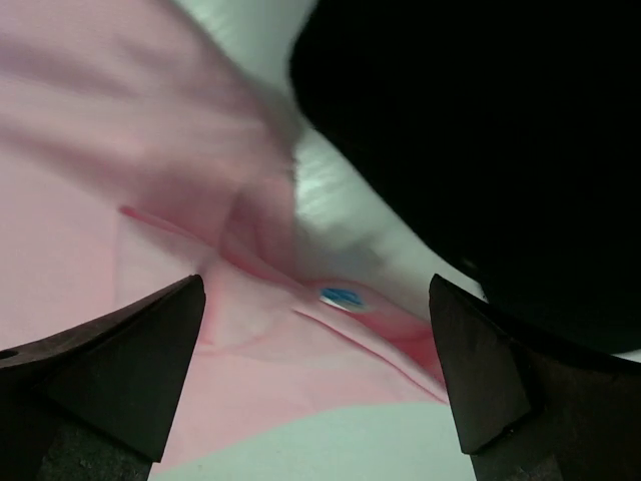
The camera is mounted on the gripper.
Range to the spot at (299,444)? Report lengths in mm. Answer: 301 millimeters
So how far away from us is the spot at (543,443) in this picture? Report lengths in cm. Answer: 7.0 centimeters
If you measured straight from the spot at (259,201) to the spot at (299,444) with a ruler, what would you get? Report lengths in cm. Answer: 21.7 centimeters
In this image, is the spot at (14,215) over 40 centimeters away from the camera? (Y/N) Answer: N
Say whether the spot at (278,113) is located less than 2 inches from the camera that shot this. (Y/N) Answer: N
